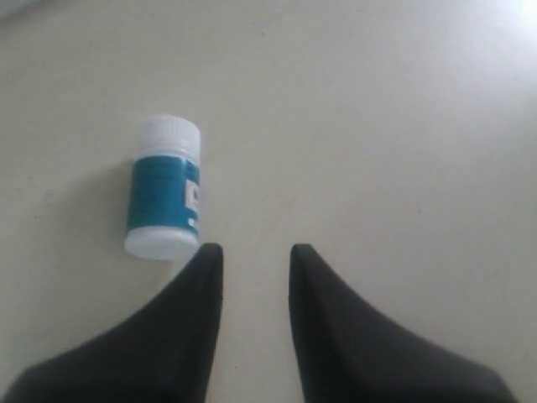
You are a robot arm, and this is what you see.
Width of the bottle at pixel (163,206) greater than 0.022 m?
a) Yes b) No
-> a
